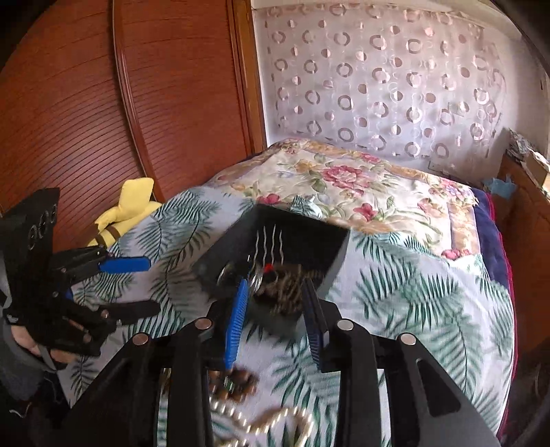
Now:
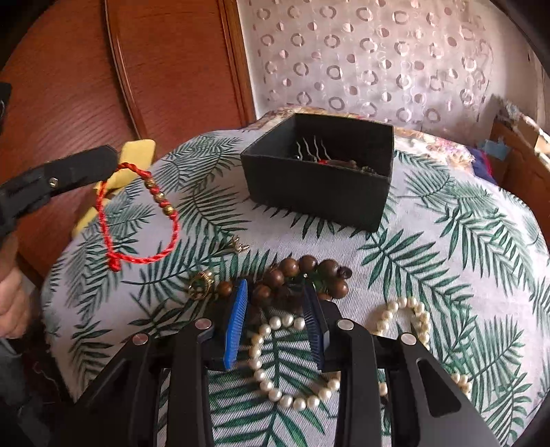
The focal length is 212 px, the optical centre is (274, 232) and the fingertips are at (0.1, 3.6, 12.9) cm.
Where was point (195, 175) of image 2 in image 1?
[172, 247]
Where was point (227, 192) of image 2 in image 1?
[191, 277]
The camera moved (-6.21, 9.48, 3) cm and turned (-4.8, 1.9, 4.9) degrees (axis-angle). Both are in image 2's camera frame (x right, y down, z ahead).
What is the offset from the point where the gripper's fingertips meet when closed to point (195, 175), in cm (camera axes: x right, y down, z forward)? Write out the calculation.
In image 1: (172, 247)
Lens distortion: too large to triangulate
Estimated depth ≈ 28.2 cm
Right of the camera ≈ -11.3 cm
Down from the camera ≈ -8.2 cm
From the fingertips = (right, down, depth) − fingertips = (-11.3, -8.2, 28.2) − (0.1, 3.6, 12.9) = (-11.4, -11.8, 15.3) cm
Between the fingers? no
